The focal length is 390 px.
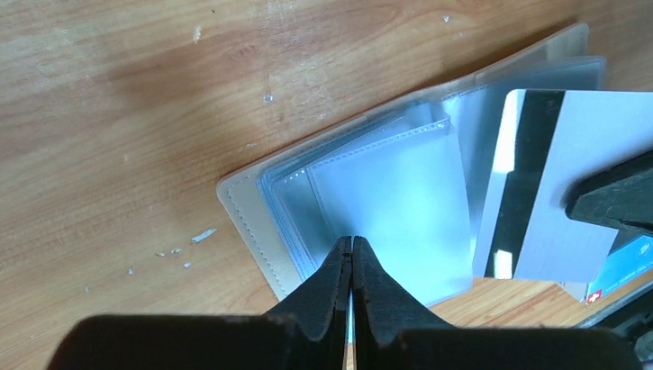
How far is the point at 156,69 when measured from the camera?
113mm

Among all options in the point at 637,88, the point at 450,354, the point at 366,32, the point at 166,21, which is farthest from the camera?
the point at 637,88

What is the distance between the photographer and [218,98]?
0.401ft

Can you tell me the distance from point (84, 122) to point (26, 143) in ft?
0.050

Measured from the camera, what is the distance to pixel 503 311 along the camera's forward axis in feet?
0.789

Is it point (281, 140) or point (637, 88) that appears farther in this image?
point (637, 88)

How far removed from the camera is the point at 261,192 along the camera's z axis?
0.453 ft

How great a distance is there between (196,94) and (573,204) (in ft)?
0.440

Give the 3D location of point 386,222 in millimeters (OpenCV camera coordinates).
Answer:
(23, 14, 146)

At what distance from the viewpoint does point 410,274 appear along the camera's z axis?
0.159 m

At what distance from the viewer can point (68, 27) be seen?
0.336 ft

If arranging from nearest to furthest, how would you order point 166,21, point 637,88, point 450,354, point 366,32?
point 450,354 < point 166,21 < point 366,32 < point 637,88

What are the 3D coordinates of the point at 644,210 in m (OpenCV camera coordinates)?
(0.113, 0.009, 0.130)

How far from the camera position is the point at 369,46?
0.430 ft

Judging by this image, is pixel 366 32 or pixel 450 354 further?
pixel 366 32

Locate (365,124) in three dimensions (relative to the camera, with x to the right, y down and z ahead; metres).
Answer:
(0.014, -0.022, 0.140)

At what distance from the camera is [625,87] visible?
186 millimetres

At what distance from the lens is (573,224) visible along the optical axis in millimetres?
145

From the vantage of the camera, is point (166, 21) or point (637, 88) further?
point (637, 88)

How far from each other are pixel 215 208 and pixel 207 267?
2.6cm

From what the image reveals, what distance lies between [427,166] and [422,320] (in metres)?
0.079

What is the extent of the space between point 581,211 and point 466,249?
47 mm
